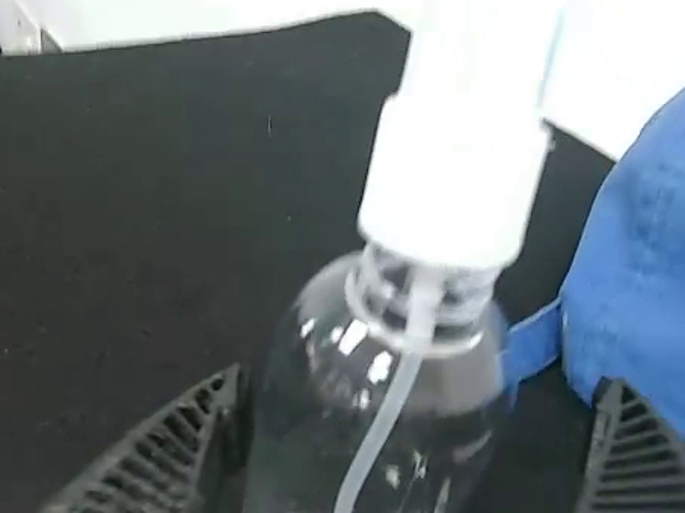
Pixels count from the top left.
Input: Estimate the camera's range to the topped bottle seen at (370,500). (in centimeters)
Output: 11.6
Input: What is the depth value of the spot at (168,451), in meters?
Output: 0.103
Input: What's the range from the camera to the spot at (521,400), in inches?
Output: 8.7
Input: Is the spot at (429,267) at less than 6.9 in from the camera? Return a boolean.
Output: true
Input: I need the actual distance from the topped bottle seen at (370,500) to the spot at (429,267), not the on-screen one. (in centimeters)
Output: 4.6
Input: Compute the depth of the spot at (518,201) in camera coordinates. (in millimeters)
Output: 91
